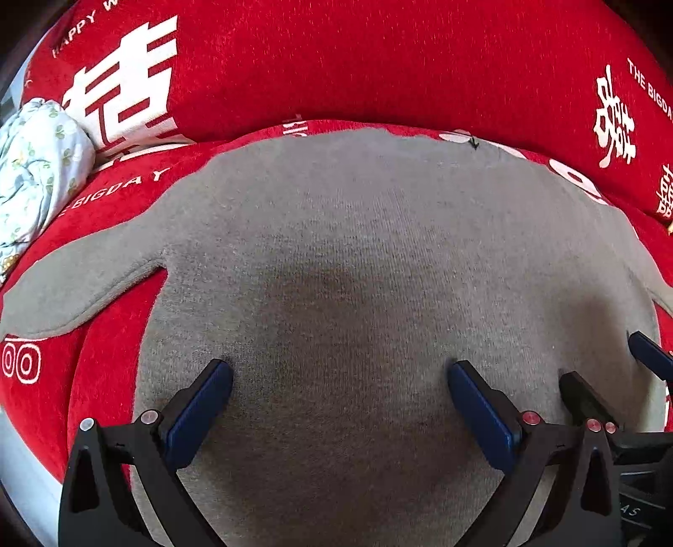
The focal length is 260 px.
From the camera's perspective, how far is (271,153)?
0.218 meters

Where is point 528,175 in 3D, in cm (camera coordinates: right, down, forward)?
(21.1, -12.5, 21.3)

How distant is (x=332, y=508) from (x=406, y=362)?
2.81 inches

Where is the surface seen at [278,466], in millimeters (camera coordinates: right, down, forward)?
(-25, 72, 85)

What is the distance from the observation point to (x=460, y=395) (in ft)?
0.298

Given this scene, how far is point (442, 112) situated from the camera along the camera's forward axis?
0.273 meters

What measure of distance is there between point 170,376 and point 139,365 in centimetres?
2.4

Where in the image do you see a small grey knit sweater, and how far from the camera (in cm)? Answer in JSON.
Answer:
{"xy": [358, 236], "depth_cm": 15.1}

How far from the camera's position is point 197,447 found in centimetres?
6.8

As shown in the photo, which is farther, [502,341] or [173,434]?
[502,341]

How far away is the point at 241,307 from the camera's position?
0.121m

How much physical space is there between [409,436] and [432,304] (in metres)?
0.065

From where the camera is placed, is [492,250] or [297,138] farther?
[297,138]

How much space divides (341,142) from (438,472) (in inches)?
10.56

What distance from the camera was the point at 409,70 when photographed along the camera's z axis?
0.741ft

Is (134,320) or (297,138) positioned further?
(297,138)

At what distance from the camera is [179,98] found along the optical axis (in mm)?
249

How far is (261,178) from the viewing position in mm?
192
